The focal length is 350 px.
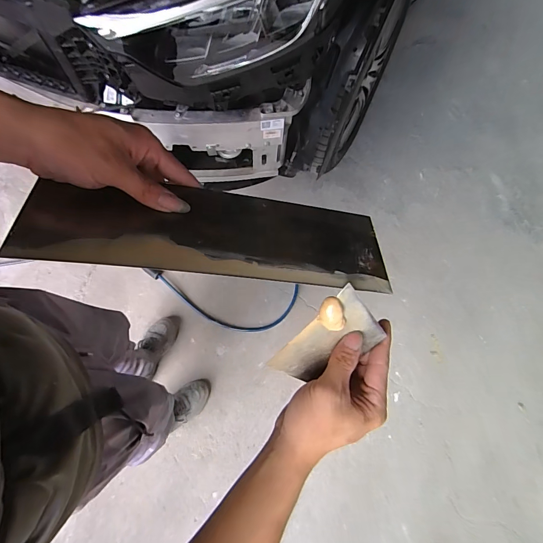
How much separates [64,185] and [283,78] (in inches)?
24.34

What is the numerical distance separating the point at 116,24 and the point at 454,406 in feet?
4.68

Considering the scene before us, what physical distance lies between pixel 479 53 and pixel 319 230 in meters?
1.95

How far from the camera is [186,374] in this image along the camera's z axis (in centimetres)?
125.2

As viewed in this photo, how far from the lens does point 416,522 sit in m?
1.09

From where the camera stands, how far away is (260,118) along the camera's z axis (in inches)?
34.52

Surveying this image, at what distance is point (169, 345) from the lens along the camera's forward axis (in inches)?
48.49

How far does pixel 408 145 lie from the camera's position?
5.106 feet

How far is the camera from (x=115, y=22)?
0.61 metres

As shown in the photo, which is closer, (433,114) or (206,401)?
(206,401)

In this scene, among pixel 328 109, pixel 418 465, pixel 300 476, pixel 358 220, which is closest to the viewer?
pixel 300 476

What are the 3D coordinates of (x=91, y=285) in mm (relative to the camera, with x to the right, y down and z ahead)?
(-676, 52, 1308)

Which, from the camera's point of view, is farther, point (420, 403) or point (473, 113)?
point (473, 113)

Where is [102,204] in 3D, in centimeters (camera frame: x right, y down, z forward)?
(-14.8, -5.9, 30.5)

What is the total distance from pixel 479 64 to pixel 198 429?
202.1 cm

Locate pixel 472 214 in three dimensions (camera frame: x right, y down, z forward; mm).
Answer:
(831, -233, 1447)

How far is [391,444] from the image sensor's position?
1.19m

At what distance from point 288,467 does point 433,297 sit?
47.36 inches

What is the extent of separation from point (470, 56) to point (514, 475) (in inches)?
70.58

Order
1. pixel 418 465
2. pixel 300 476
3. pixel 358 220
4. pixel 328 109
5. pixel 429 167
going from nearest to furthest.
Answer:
pixel 300 476, pixel 358 220, pixel 328 109, pixel 418 465, pixel 429 167

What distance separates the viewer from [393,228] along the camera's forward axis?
1411 mm

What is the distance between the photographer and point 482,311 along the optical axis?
1308 mm

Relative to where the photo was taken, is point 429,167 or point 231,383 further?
point 429,167
